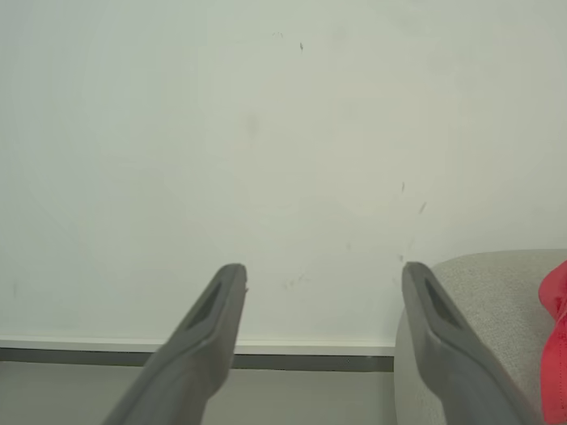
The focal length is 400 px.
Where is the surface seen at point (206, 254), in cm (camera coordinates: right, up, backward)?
(-13.7, -7.7, -73.1)

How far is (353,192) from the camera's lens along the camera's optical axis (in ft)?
2.092

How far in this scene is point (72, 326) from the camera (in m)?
0.856

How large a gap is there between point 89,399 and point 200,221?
44.1 centimetres

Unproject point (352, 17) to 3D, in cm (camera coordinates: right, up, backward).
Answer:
(9.4, 26.2, -56.0)

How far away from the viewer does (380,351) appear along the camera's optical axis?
2.365ft

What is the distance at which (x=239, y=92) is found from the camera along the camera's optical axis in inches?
24.71

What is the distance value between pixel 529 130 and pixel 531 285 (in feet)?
0.892

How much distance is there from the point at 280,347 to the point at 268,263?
0.182 metres

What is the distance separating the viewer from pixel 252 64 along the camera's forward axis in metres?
0.610

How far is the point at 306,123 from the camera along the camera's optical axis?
2.032 ft

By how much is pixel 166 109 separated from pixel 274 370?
530 millimetres

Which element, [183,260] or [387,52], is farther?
[183,260]

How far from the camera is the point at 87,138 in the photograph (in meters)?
0.704

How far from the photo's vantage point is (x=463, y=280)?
439 mm

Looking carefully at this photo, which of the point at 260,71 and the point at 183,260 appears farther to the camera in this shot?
the point at 183,260

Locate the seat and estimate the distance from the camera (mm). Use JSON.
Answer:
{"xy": [483, 289], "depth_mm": 405}

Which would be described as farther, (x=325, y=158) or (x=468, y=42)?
(x=325, y=158)
